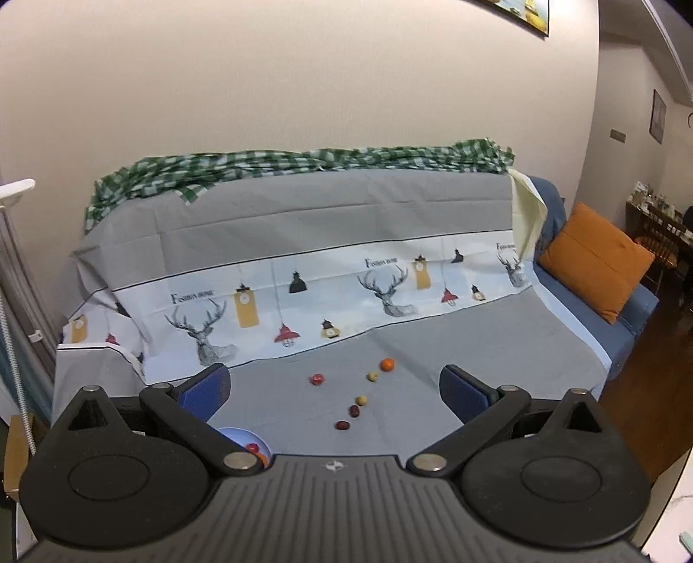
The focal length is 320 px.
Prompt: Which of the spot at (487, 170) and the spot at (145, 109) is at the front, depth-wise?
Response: spot at (145, 109)

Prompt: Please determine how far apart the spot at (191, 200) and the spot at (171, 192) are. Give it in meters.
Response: 0.068

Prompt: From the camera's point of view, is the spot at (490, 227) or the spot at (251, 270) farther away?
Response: spot at (490, 227)

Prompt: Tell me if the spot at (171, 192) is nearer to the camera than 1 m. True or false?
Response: true

